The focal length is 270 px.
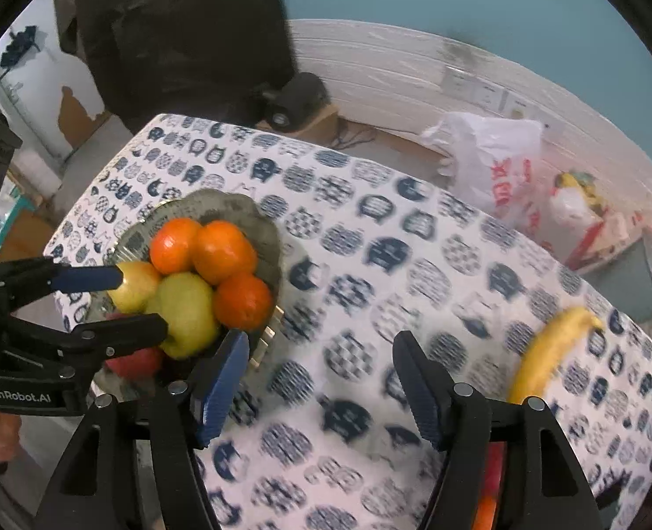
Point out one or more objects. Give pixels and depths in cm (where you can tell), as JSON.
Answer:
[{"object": "table", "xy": [375, 291], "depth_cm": 21.9}, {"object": "banana", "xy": [546, 356]}, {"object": "orange fruit", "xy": [484, 523]}, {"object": "patterned plate", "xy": [261, 229], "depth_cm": 24.0}, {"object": "cardboard box", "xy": [313, 119], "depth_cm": 78.7}]

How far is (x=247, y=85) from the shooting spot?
66.7cm

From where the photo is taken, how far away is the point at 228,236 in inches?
8.86

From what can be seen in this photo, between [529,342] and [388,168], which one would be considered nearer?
[529,342]

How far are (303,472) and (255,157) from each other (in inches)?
13.98

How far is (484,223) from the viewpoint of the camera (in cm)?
23.9

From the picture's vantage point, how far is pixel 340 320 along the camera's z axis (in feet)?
0.701

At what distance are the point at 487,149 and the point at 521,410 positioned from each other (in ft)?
1.985

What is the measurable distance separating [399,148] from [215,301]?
0.818m

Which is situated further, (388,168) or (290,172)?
(290,172)

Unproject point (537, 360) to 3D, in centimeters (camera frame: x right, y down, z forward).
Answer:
(18.4, 8.2, 17.0)

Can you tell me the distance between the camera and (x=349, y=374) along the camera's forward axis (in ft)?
0.639

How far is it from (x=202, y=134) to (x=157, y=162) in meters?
0.101

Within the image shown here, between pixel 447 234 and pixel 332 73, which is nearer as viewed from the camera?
pixel 447 234

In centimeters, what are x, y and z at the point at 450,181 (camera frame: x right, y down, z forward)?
(33.4, -22.3, 64.4)

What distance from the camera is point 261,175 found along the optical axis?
32.3 centimetres

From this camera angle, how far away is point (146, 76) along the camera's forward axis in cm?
42.7

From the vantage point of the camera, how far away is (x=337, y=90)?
780 mm
